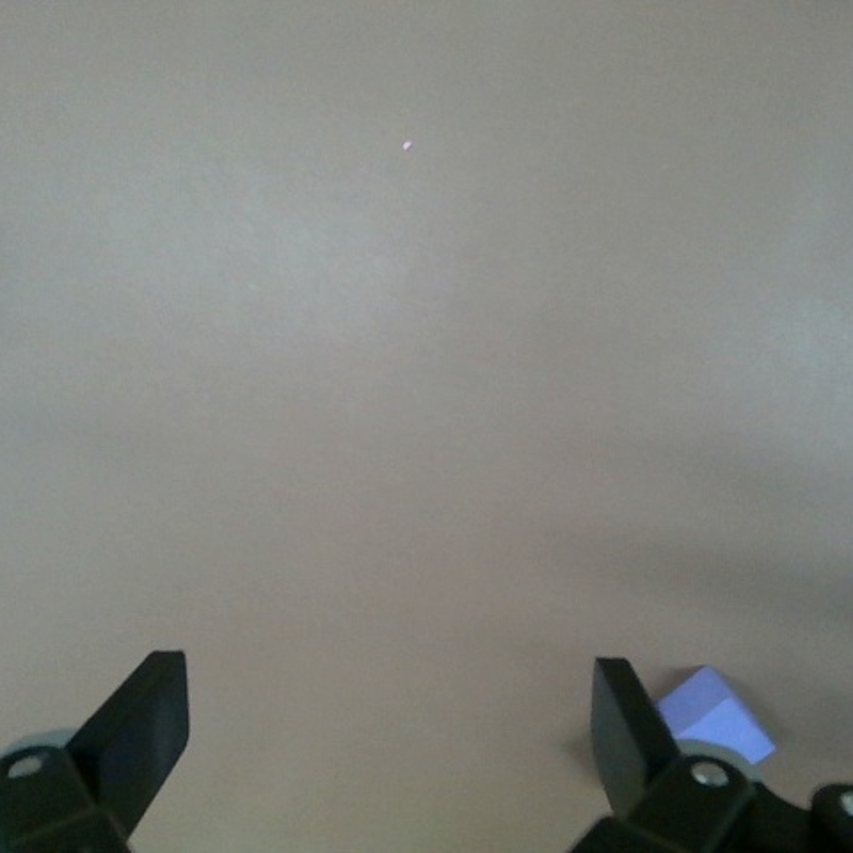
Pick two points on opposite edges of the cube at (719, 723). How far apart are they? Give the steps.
True size ~ 4.8 cm
Endpoints: (698, 740), (744, 704)
Apparent size = sqrt((744 - 698)**2 + (740 - 704)**2) = 58 px
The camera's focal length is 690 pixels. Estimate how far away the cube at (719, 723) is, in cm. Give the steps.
Depth = focal length * true size / apparent size = 690 * 4.8 / 58 = 57.1 cm
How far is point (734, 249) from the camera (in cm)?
56.6
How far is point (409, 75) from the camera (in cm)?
57.4
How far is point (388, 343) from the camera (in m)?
0.60
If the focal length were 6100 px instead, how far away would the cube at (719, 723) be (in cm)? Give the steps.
Depth = focal length * true size / apparent size = 6100 * 4.8 / 58 = 504.8 cm
